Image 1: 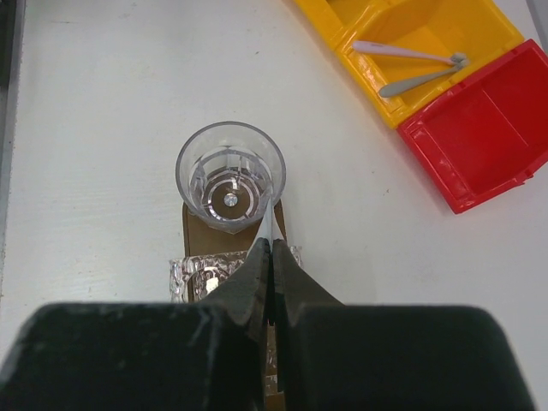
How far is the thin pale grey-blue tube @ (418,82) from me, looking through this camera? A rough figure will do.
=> 39cm
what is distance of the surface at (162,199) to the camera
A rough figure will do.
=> 36cm
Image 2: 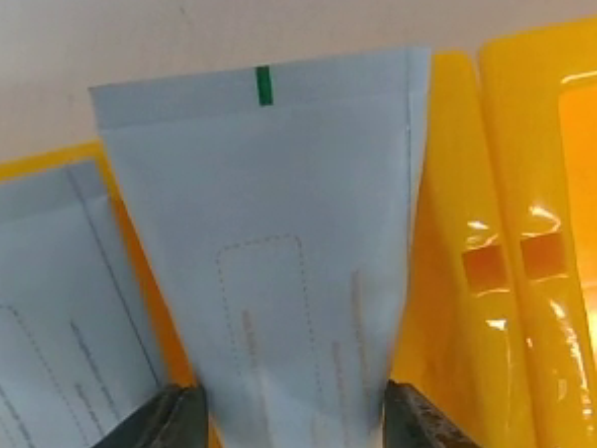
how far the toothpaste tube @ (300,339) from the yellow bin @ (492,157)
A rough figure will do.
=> 4cm
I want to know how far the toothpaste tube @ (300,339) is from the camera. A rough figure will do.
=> 13cm
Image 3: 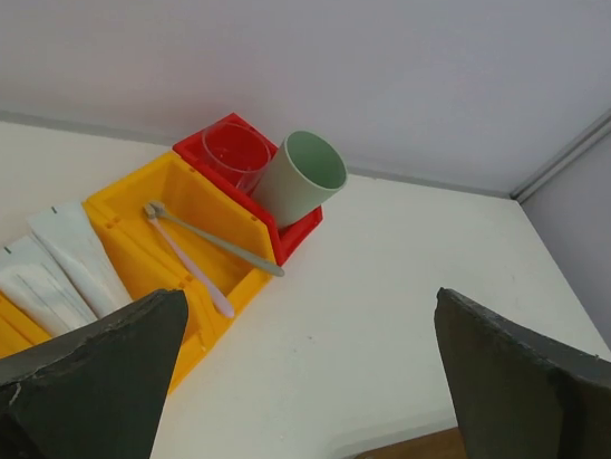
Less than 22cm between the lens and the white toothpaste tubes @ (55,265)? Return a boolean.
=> False
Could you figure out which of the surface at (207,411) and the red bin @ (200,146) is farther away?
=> The red bin @ (200,146)
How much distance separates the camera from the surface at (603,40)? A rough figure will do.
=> 69cm
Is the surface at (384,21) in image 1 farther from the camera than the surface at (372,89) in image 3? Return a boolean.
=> False
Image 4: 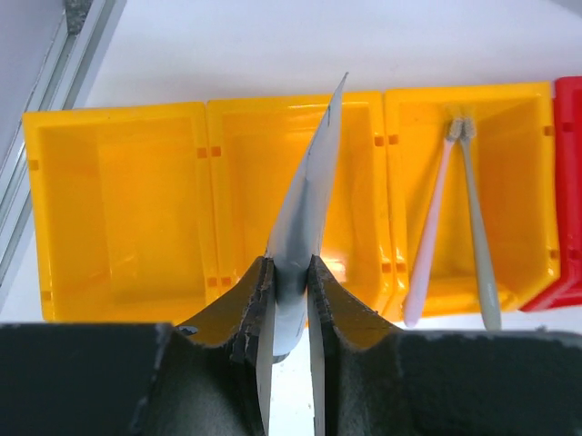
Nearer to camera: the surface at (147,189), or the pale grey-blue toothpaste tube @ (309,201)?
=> The pale grey-blue toothpaste tube @ (309,201)
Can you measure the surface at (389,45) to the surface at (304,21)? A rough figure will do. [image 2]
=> 2cm
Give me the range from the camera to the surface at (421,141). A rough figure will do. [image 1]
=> 37cm
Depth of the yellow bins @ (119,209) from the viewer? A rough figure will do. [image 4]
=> 31cm
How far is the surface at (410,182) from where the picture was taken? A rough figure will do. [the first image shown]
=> 41cm
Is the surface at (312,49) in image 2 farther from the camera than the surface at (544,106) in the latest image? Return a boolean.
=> False
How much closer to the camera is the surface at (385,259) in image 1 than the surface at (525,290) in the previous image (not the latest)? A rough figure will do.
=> 40cm
